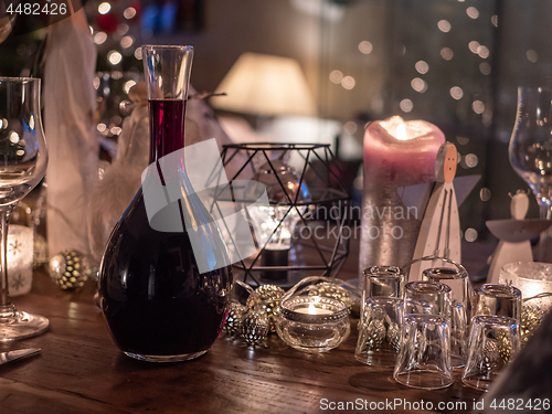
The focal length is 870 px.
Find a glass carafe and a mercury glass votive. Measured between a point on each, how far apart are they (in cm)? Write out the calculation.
Glass carafe: pixel (166, 239), depth ≈ 72.3 cm
Mercury glass votive: pixel (312, 322), depth ≈ 76.2 cm
Difference in the image plane ≈ 14.5 cm
Depth difference = 76.2 − 72.3 = 3.9 cm
Straight-line distance = √(difference in the image plane² + depth difference²) = √(14.5² + 3.9²) = 15.0 cm
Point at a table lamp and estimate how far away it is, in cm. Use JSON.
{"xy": [265, 87], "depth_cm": 308.9}
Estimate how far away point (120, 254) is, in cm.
72.7
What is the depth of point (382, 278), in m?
0.775
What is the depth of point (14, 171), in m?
0.799
